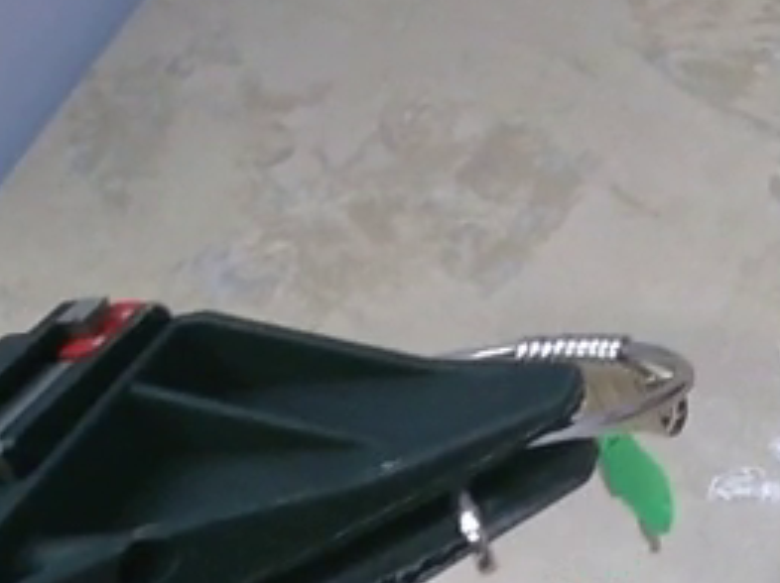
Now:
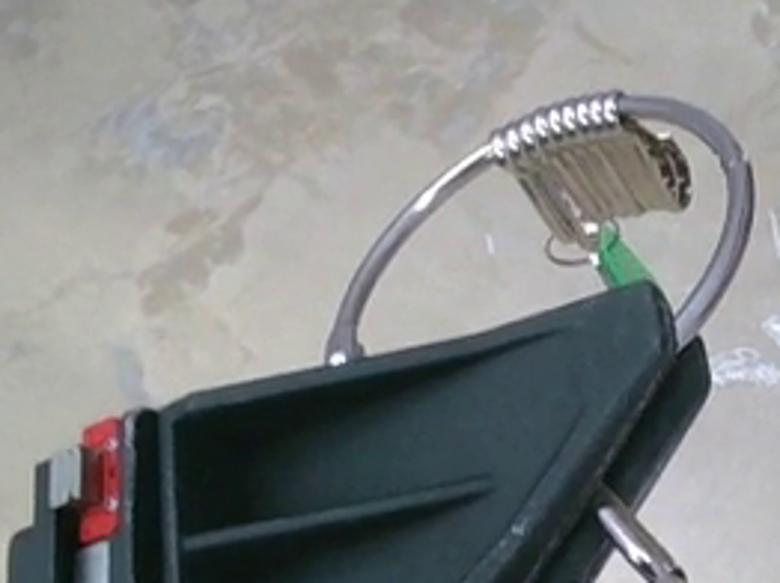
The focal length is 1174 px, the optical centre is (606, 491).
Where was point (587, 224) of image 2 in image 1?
moved
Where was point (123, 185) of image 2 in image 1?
hidden
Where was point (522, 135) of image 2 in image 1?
moved
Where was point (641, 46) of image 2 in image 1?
[669, 202]
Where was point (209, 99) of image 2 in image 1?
[278, 245]
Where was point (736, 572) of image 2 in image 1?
out of view
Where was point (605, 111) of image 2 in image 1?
moved
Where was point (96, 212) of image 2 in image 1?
hidden
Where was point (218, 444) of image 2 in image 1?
moved
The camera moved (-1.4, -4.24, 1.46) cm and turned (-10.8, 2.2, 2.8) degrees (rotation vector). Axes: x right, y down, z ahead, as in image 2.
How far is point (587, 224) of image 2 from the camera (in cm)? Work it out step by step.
Match in image 1: it moved, so can't triangulate
Depth by eye ≈ 24.0 cm
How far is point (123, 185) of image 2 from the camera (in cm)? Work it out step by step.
Match in image 1: hidden, so can't triangulate
Depth by eye ≈ 54.2 cm
